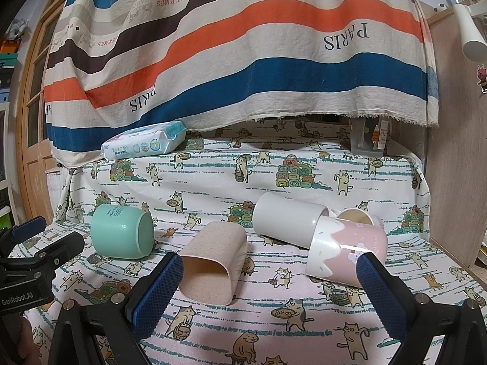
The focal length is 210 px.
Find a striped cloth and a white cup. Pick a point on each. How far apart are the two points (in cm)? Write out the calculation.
Striped cloth: at (213, 46), depth ≈ 35.1 cm
White cup: at (284, 219), depth ≈ 33.2 cm
Gap in the image plane ≈ 38.3 cm
Depth gap = 35.1 − 33.2 = 1.9 cm
Total distance = √(gap in the image plane² + depth gap²) = √(38.3² + 1.9²) = 38.3 cm
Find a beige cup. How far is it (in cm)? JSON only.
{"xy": [213, 258], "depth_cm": 20.1}
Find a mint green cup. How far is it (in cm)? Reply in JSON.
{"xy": [121, 231], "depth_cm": 24.5}
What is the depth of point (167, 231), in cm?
38.4
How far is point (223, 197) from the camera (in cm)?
41.2
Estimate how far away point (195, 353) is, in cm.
14.4
